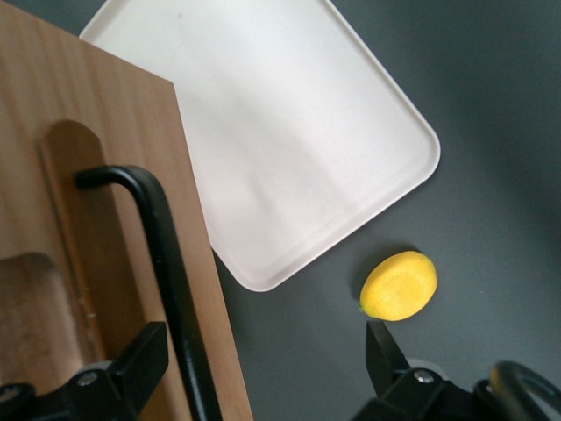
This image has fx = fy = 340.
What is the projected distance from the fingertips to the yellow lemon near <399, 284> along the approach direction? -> Around 17.2 centimeters.
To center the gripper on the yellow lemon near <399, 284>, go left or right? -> Right.
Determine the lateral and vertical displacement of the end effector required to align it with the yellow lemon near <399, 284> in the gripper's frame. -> Right 12.1 centimeters, then down 4.1 centimeters.
